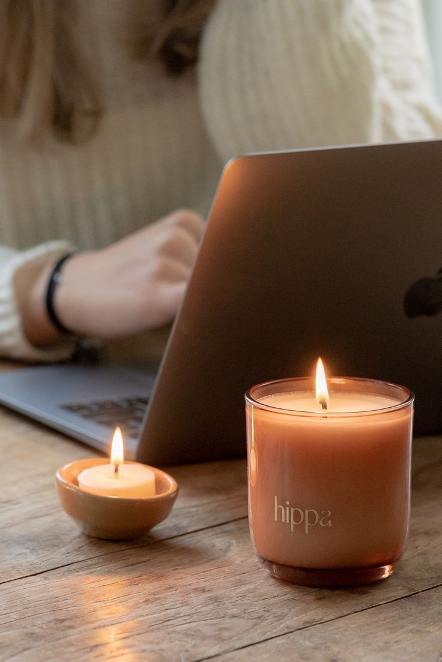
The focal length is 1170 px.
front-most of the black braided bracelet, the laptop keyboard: The laptop keyboard
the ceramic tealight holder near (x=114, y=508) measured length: 59 millimetres
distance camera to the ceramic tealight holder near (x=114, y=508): 609 millimetres
